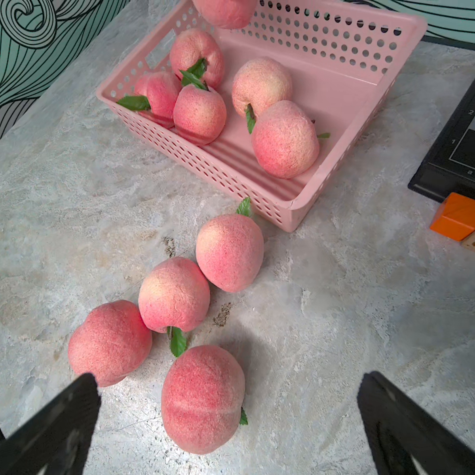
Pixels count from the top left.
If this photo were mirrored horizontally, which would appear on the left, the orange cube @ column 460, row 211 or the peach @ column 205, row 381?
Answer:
the orange cube
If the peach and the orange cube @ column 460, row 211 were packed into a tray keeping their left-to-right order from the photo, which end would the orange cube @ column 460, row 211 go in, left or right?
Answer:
right
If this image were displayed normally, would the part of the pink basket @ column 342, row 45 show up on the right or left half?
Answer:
right
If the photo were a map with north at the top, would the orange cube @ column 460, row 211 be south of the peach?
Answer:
no
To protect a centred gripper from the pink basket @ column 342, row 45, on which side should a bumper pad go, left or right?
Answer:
right
